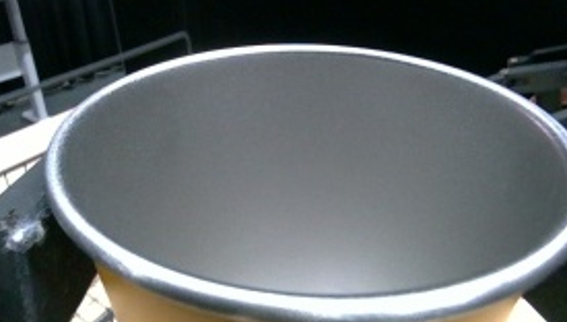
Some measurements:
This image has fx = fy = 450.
whats closer to the camera the yellow metal-lined cup located at column 312, row 221 or the spot at pixel column 355, row 27
Use a full sentence.
In the comparison between the yellow metal-lined cup located at column 312, row 221 and the spot at pixel column 355, row 27, the closer to the camera is the yellow metal-lined cup located at column 312, row 221.
Depth of the spot at pixel column 161, row 195 from the viewer, in m? Use a full sentence.
The spot at pixel column 161, row 195 appears at a camera distance of 0.09 metres.
What is the Euclidean distance between the yellow metal-lined cup located at column 312, row 221 and the spot at pixel column 110, row 19, in m? Use a full sentence.
The yellow metal-lined cup located at column 312, row 221 and the spot at pixel column 110, row 19 sit about 2.71 metres from each other.
How far away from the viewer does the spot at pixel column 262, row 108 sit, in m? Use a full sentence.
The spot at pixel column 262, row 108 appears at a camera distance of 0.10 metres.
